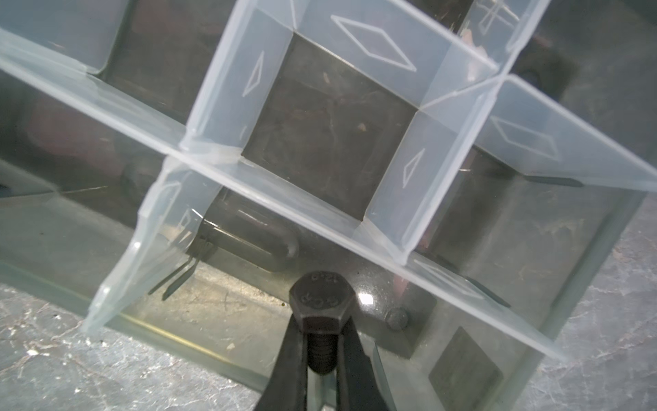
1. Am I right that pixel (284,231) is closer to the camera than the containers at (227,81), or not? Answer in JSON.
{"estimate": false}
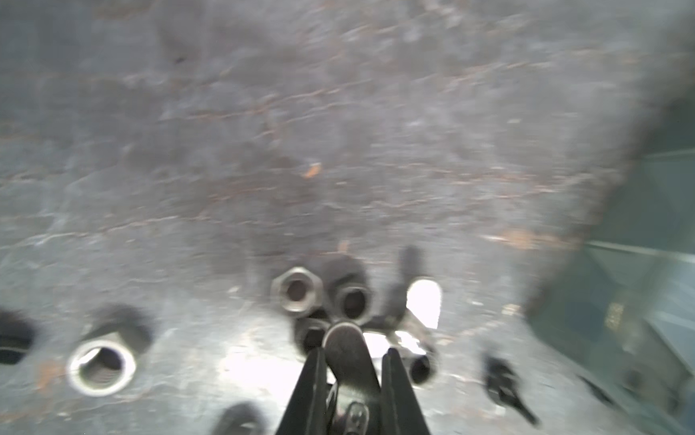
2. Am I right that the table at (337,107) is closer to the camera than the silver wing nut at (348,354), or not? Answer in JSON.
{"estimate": false}
